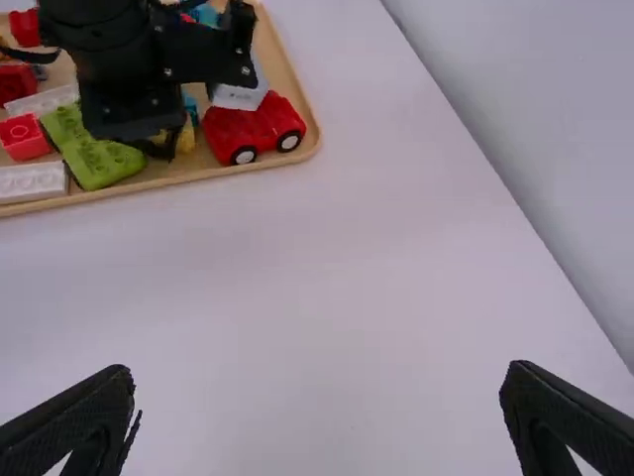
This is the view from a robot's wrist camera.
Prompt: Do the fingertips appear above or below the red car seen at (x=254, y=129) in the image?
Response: below

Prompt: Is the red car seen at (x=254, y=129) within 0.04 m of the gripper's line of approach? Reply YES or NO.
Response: NO

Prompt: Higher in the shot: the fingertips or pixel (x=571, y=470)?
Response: the fingertips

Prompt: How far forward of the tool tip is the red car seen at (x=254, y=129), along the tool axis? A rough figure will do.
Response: 30 cm

